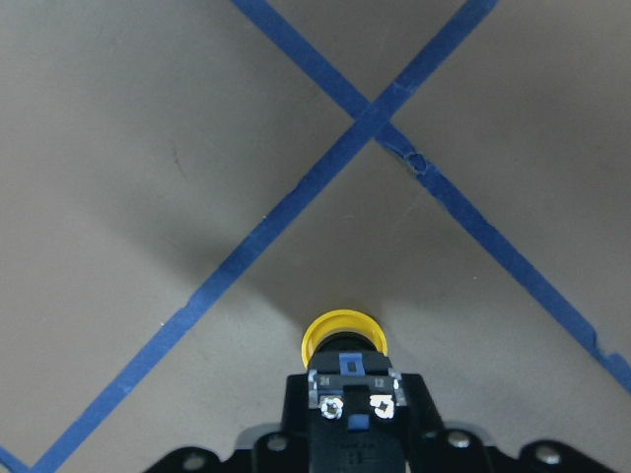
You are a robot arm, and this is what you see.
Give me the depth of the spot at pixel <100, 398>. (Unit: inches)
9
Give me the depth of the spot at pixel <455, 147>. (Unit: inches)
8
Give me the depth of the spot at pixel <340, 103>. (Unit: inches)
8
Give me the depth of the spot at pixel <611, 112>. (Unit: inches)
8
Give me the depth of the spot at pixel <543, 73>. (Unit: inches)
8
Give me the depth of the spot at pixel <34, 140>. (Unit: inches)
8
